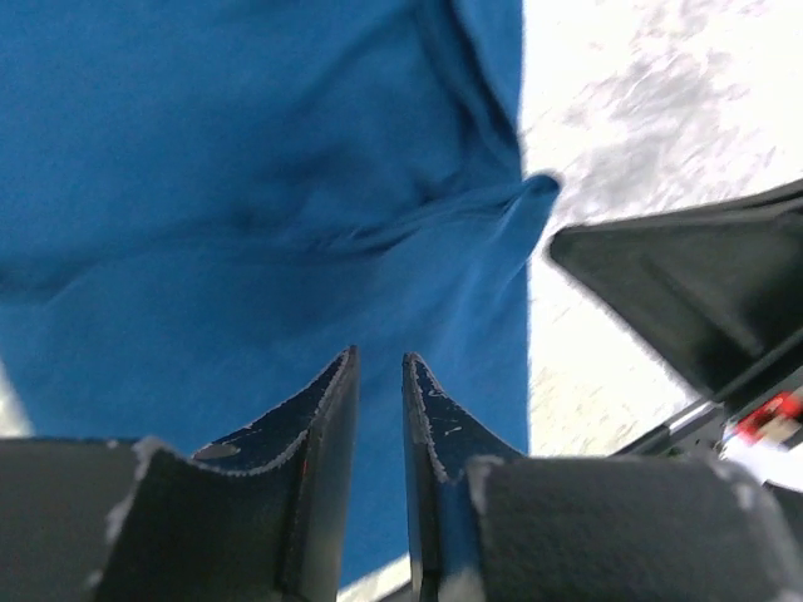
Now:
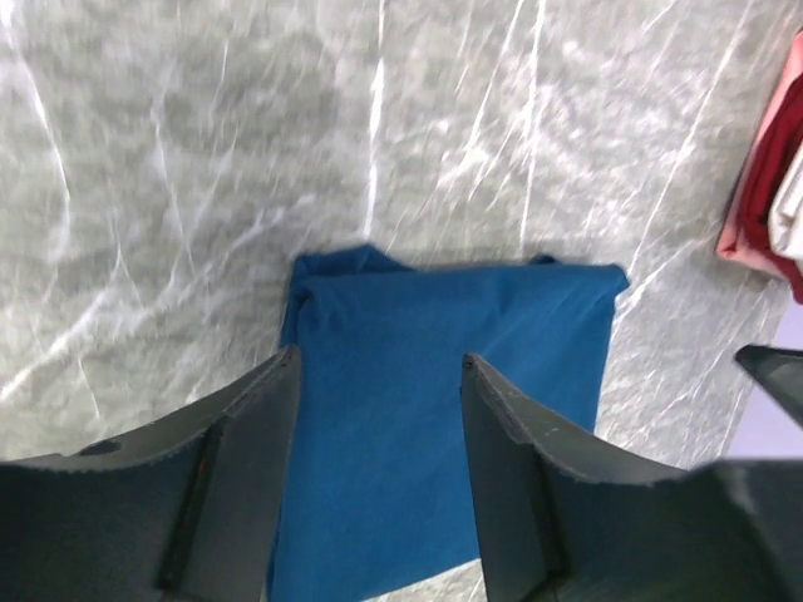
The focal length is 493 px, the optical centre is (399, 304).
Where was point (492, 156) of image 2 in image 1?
out of view
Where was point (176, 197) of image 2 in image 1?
out of view
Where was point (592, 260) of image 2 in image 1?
out of view
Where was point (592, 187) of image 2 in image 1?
out of view
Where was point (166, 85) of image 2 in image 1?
out of view
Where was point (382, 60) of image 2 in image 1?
out of view
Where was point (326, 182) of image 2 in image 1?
out of view
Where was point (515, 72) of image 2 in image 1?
out of view
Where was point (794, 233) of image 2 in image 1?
out of view
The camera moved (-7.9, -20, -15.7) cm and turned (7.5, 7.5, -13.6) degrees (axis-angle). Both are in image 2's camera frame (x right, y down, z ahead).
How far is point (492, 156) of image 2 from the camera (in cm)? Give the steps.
In image 1: out of view, so can't triangulate
Estimated depth ≈ 26.7 cm
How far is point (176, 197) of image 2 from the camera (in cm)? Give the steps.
In image 1: out of view, so can't triangulate
Estimated depth ≈ 18.6 cm
